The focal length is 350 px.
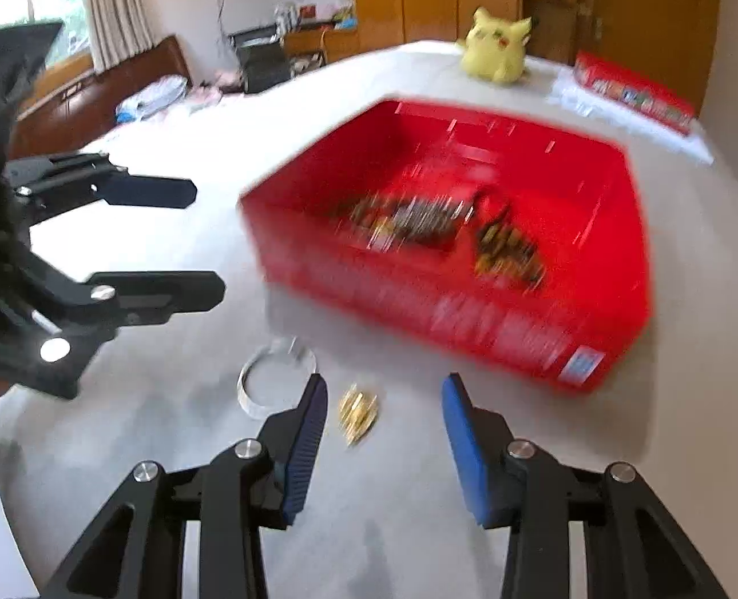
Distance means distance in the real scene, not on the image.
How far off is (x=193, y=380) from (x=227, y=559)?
18.0 cm

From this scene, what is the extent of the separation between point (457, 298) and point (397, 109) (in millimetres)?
261

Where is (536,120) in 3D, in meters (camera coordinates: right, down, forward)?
(0.156, -0.169, 0.273)

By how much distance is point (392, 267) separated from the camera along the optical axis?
0.574 feet

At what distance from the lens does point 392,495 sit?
15.0cm

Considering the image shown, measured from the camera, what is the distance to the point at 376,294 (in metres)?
0.198

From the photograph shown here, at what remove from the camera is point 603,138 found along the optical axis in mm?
404

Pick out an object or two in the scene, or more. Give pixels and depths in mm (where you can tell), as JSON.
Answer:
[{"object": "pendant", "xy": [507, 250], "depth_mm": 233}, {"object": "thin silver bangle", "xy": [276, 376]}, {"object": "red tray", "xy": [633, 222], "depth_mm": 181}, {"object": "red box", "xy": [636, 90], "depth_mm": 423}, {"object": "yellow plush toy", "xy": [496, 47], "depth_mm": 499}]

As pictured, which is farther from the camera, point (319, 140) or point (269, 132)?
point (269, 132)

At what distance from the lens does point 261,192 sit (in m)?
0.227

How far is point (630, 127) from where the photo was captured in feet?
1.432

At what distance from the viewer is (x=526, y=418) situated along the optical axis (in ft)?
0.551

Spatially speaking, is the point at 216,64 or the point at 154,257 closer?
the point at 154,257

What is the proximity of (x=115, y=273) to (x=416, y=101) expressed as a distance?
324mm

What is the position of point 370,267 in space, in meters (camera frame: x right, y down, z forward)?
(0.001, -0.017, 0.184)

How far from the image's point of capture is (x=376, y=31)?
1.846 meters

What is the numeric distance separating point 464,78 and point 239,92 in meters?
2.227

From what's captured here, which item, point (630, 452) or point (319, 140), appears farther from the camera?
point (319, 140)
